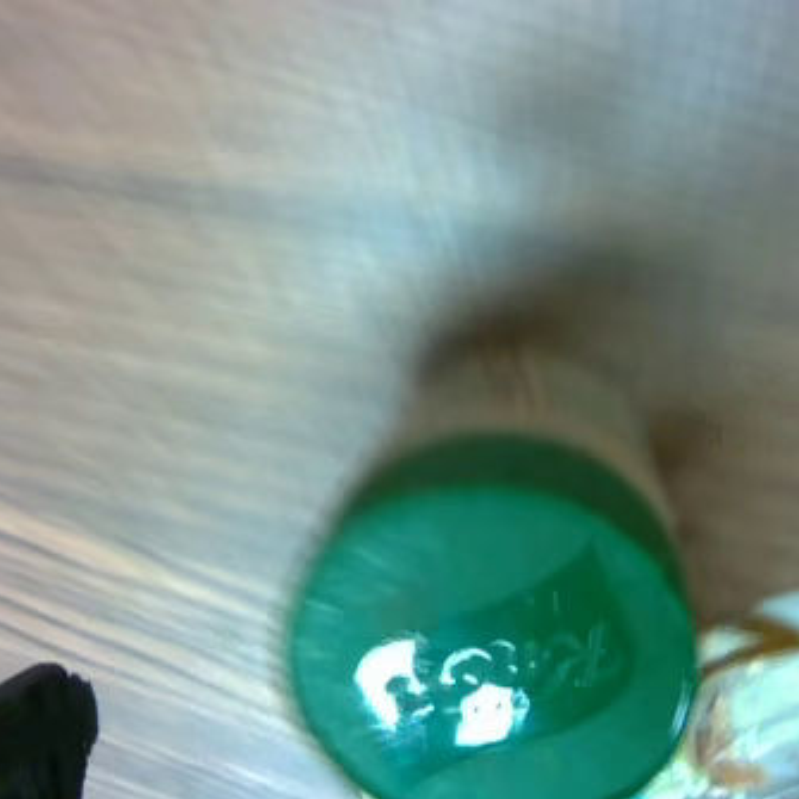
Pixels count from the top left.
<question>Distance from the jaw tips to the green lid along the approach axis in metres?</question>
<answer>Approx. 0.021 metres.</answer>
